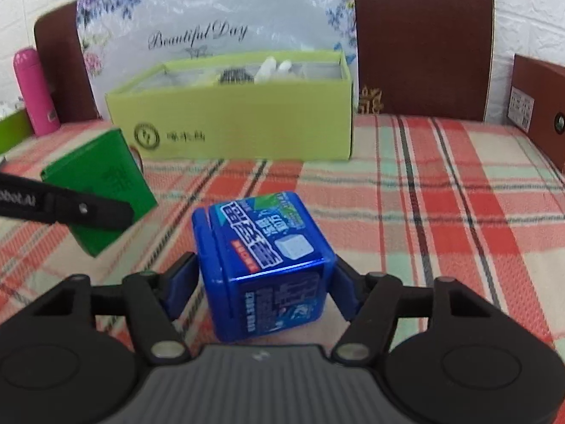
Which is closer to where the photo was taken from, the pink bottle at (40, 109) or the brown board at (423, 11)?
brown board
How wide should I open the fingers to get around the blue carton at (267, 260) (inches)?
1.9
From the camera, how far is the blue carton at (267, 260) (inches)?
4.5
